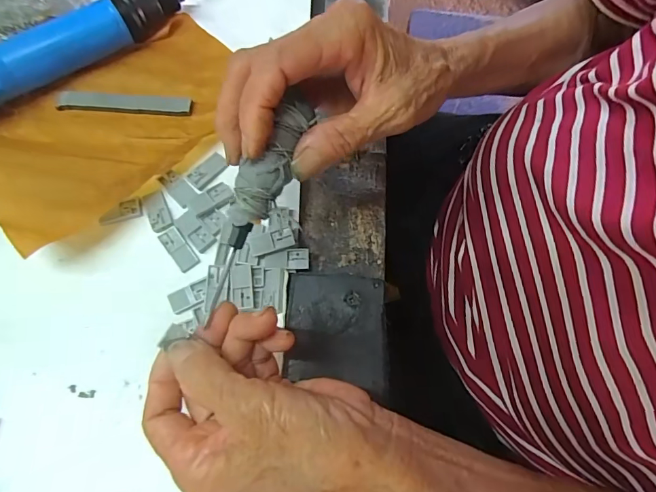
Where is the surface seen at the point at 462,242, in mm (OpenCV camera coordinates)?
(96, -3, 300)

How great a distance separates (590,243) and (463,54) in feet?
0.39

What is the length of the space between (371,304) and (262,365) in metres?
0.07

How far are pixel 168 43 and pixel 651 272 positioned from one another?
34.9 cm

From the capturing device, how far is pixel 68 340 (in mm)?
245

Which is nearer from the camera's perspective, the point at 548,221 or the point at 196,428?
the point at 196,428

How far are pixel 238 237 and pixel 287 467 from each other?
10.2cm

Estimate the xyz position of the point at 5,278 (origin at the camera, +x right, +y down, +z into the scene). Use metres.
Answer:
(-0.195, 0.020, 0.254)

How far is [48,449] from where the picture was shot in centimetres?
22.6

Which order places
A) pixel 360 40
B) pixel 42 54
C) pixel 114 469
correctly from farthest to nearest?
1. pixel 42 54
2. pixel 114 469
3. pixel 360 40

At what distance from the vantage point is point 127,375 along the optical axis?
239mm

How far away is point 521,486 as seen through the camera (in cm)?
19.0

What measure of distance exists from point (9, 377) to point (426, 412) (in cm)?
28.6

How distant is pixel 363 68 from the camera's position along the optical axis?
19.4cm

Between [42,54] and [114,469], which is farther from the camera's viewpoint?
[42,54]

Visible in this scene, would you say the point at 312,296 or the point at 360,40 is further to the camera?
the point at 312,296

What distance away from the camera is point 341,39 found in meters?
0.18

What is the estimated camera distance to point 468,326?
0.29 metres

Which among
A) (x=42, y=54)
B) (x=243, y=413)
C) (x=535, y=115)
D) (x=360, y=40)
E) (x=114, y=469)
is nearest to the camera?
(x=243, y=413)

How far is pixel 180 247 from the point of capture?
263 millimetres

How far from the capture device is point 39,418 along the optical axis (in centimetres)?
23.1

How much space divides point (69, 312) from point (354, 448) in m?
0.19

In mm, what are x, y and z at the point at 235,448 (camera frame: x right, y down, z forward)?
(-36, 80, 165)
